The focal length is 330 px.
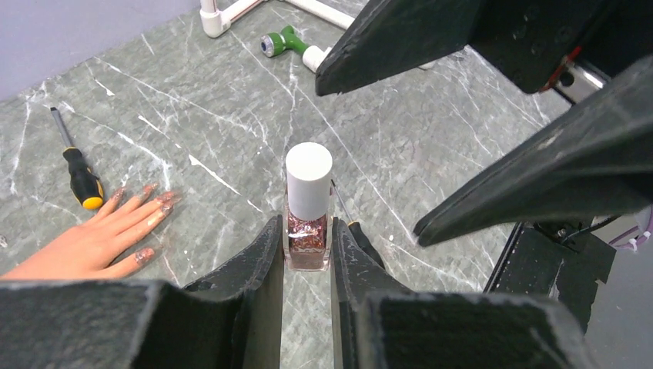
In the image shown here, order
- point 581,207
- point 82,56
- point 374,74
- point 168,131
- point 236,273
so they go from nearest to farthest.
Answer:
point 236,273, point 581,207, point 374,74, point 168,131, point 82,56

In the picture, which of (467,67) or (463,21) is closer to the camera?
(463,21)

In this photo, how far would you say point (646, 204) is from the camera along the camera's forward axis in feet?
0.34

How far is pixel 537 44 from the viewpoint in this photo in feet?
0.41

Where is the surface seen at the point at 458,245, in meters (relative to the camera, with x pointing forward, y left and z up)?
(0.456, -0.183, -0.081)

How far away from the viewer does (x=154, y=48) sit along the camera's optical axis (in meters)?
0.59

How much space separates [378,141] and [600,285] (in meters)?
0.36

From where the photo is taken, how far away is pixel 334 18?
670 millimetres

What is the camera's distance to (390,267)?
42.8 centimetres

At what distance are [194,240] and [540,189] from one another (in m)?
0.40

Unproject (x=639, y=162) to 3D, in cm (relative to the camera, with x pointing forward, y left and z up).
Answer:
(8.5, -8.1, 0.6)

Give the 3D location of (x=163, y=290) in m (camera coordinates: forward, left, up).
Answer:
(0.033, 0.016, -0.010)

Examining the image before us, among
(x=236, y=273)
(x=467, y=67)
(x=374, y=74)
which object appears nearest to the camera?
(x=236, y=273)

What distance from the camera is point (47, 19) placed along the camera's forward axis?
48.2cm

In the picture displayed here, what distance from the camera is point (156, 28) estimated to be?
2.022 ft

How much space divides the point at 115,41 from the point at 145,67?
0.270 ft

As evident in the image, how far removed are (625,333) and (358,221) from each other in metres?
0.36

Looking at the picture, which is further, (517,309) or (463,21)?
(463,21)

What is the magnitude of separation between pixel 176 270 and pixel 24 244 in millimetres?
181

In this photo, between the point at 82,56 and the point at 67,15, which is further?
the point at 82,56

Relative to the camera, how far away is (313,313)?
388 millimetres

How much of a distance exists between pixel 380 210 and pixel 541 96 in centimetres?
44.6

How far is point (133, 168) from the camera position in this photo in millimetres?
457
